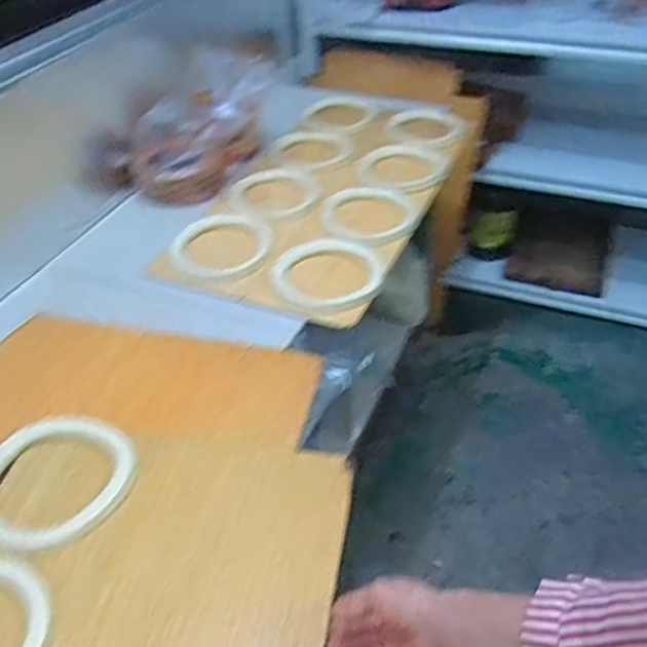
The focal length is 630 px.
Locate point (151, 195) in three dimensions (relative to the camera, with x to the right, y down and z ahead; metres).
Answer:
(-0.366, -0.272, 1.334)

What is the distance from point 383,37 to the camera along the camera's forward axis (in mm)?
1964

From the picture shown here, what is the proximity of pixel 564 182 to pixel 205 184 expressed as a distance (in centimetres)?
121.7

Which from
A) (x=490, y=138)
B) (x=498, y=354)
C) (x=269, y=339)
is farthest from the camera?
(x=490, y=138)

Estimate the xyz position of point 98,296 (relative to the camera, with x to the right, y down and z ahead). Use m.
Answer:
(-0.413, -0.050, 1.147)

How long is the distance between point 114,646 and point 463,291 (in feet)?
5.87

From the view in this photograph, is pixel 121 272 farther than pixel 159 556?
Yes

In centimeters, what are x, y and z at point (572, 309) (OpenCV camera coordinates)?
(86.3, -4.8, 217.0)

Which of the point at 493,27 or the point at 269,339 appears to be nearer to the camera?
the point at 269,339

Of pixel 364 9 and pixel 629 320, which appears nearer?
pixel 364 9

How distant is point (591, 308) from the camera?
2171 millimetres

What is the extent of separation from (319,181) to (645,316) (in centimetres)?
142.8

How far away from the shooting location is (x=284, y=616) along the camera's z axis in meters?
0.65

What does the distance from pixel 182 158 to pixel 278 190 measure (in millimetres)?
207

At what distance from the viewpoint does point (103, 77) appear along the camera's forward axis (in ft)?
4.31

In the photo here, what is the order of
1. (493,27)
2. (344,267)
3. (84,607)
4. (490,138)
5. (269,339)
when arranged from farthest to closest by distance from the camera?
(490,138)
(493,27)
(344,267)
(269,339)
(84,607)

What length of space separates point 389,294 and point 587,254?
0.90 m

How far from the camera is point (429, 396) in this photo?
1.78 metres

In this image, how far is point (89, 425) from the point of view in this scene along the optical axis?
823 millimetres

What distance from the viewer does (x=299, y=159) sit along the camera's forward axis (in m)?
1.44

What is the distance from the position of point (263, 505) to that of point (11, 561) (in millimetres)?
289

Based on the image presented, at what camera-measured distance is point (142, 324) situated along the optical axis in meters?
1.06

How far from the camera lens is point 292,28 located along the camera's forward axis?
194.3 centimetres
